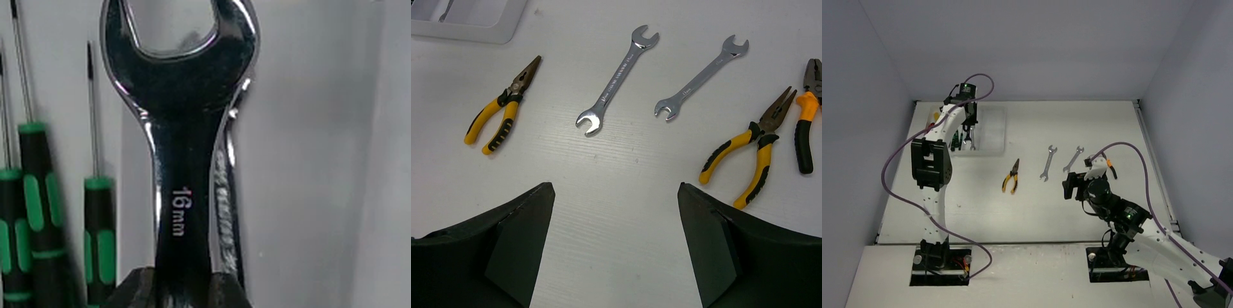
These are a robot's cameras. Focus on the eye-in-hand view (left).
[request] Determine whether the spot at pixel (265, 273) or the silver wrench at pixel (181, 147) is closer to the camera.
[reply] The silver wrench at pixel (181, 147)
[request] I want to know how far the spot at pixel (300, 241) is from the camera. Roughly is fine.
[reply] 22 centimetres
[request] What's the distance from my viewpoint to the spot at pixel (65, 172)? Roughly is fine.
[reply] 22 centimetres
[request] is the spot at pixel (134, 178) further away than 11 centimetres from cam
Answer yes or no.
[reply] Yes
[request] camera to the spot at pixel (20, 92) distance pls
Roughly is fine.
[reply] 22 centimetres
[request] Tell me how far into the scene the spot at pixel (405, 175) sits, measured from the camera. Roughly is fine.
[reply] 21 centimetres
[request] What depth would a depth sensor at the camera report for the spot at pixel (223, 273)? Roughly is fine.
[reply] 14 centimetres
[request] Distance from the silver wrench at pixel (181, 147) to the spot at pixel (20, 92)? Roughly is fine.
[reply] 11 centimetres
